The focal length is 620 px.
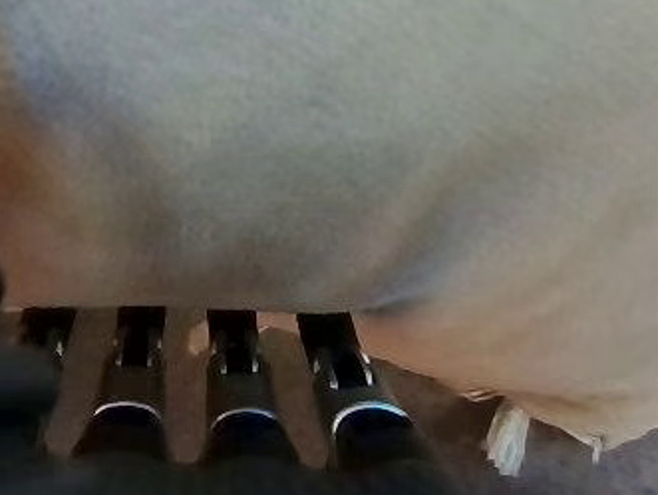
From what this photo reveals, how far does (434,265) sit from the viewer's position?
5.18 inches

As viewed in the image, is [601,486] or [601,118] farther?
[601,486]

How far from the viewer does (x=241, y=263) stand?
0.11m

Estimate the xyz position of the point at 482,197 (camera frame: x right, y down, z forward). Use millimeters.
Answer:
(26, -10, 122)

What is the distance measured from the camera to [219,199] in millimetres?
99

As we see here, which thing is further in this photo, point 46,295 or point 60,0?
point 46,295

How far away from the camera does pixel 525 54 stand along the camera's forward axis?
0.11 meters

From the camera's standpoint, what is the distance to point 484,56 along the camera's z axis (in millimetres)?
102

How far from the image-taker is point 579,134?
0.400 feet

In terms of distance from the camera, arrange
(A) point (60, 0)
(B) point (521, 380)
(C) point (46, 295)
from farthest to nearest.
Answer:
1. (B) point (521, 380)
2. (C) point (46, 295)
3. (A) point (60, 0)

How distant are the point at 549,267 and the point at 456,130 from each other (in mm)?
52

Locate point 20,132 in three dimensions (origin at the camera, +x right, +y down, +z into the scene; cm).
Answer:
(-4.3, -1.6, 8.1)

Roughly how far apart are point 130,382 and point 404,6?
0.08m

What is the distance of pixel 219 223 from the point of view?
0.10 m

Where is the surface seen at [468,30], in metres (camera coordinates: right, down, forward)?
(0.020, -0.033, 0.098)

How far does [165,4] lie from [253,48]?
0.01m

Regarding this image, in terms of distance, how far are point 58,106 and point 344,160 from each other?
0.148 ft

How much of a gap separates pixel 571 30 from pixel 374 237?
0.146 feet

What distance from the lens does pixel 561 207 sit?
0.441 ft

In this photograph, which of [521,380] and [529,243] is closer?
[529,243]

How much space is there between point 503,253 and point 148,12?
88mm

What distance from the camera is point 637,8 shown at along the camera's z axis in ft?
0.37

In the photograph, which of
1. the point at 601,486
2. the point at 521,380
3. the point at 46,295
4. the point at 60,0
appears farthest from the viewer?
the point at 601,486
